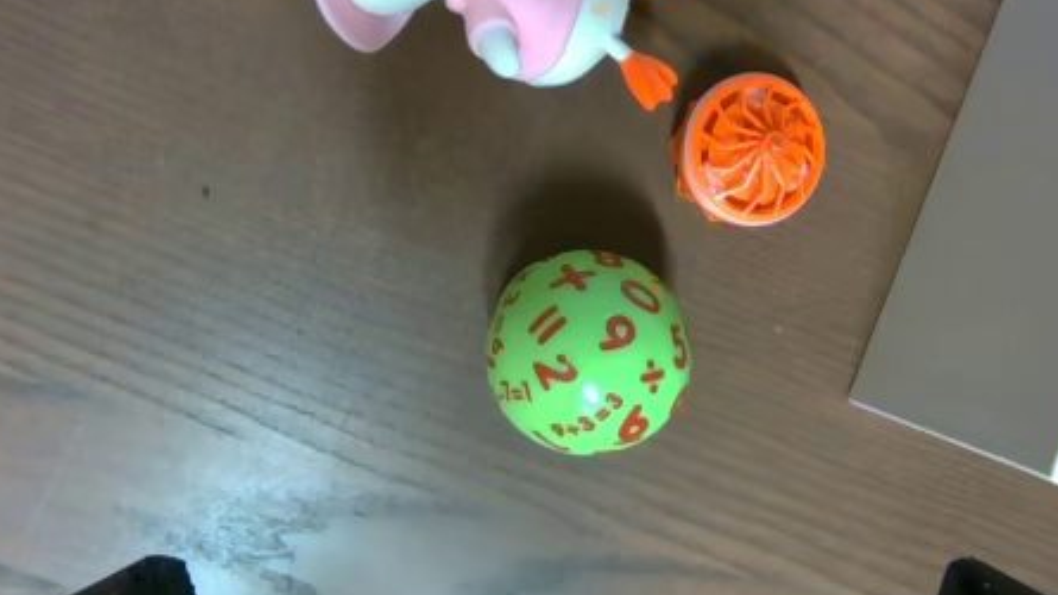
The estimated width of the green number ball is 6 cm.
Measured across, the orange disc comes to 5 cm.
The distance from the green number ball at [588, 358] to the orange disc at [747, 146] is 10 cm.
